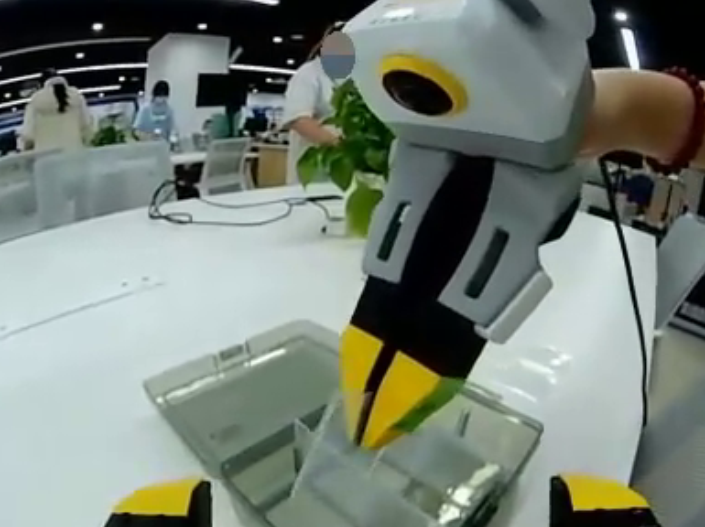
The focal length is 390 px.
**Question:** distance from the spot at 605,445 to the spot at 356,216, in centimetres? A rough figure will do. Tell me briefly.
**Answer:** About 54 cm, straight-line.

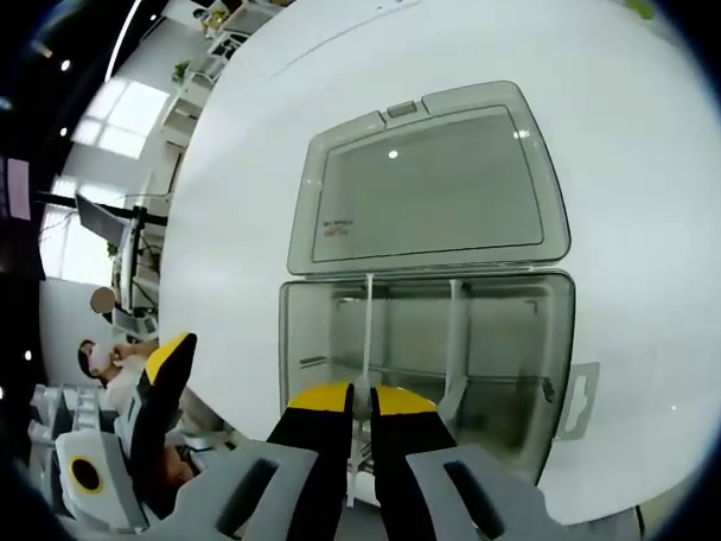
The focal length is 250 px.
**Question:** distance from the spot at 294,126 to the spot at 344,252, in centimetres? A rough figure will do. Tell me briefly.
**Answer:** About 20 cm, straight-line.

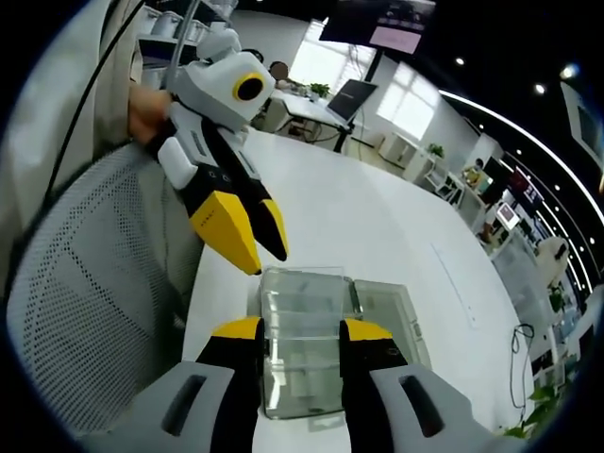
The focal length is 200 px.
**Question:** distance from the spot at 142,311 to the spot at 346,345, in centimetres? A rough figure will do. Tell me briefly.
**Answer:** About 21 cm, straight-line.

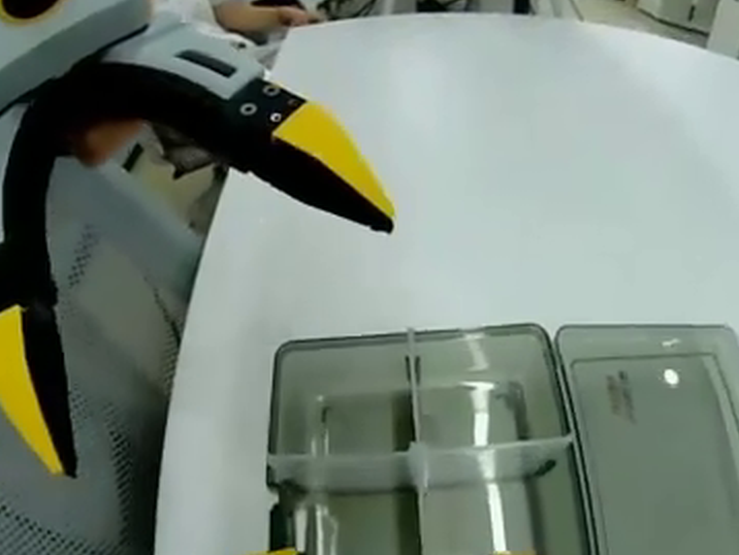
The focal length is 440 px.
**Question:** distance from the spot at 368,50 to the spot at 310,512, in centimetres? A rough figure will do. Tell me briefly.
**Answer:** About 52 cm, straight-line.

